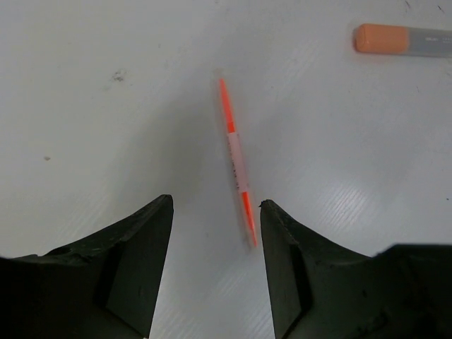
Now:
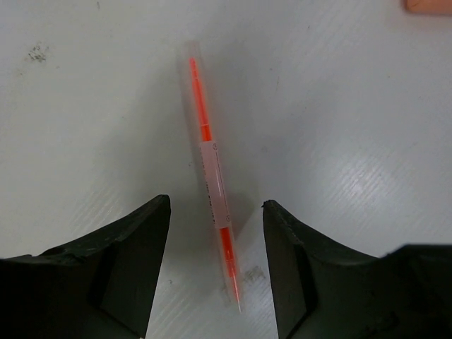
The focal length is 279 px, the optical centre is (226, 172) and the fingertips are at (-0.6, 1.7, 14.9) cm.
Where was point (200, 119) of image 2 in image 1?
[227, 117]
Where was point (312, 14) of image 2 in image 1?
[297, 51]
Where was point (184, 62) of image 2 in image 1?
[214, 81]
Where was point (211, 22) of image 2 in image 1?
[231, 56]
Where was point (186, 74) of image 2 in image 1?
[215, 88]
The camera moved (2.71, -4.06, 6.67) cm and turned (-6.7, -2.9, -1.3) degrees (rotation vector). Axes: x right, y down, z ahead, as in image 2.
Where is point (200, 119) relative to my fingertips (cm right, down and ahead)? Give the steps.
In image 1: (227, 117)
Lens distortion: small
Without the rotation = (227, 117) rotated by (6.7, 2.9, 1.3) degrees = (243, 82)
Shift in x = 243 − 200 = 43 px
Pixels from centre = 243 − 226 = 17 px
Depth = (focal length × move right − pixels from centre × move ahead) / shift = (279 × 2.71 − 17 × 6.67) / 43 = (756.09 − 113.39) / 43 = 642.7 / 43 = 14.9 cm
Right of the camera = (x − centre x) × depth / focal length = (200 − 226) × 14.9 / 279 = -1.4 cm
Down from the camera = (y − centre y) × depth / focal length = (119 − 172) × 14.9 / 279 = -2.8 cm
Offset = (right, down, depth) − fingertips = (-1.4, -2.8, 14.9) − (-0.6, 1.7, 14.9) = (-0.8, -4.5, 0.0) cm
Would closing now pinch that exact spot? no
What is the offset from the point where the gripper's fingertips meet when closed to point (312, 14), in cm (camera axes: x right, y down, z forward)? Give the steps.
In image 1: (297, 51)
Lens distortion: small
Without the rotation = (297, 51) rotated by (6.7, 2.9, 1.3) degrees = (320, 10)
Shift in x = 320 − 312 = 8 px, too small to triangulate
Depth ≈ 15.6 cm
Right of the camera = (x − centre x) × depth / focal length = (312 − 226) × 15.6 / 279 = 4.8 cm
Down from the camera = (y − centre y) × depth / focal length = (14 − 172) × 15.6 / 279 = -8.8 cm
Offset = (right, down, depth) − fingertips = (4.8, -8.8, 15.6) − (-0.6, 1.7, 14.9) = (5.4, -10.5, 0.7) cm
Would closing now pinch that exact spot? no
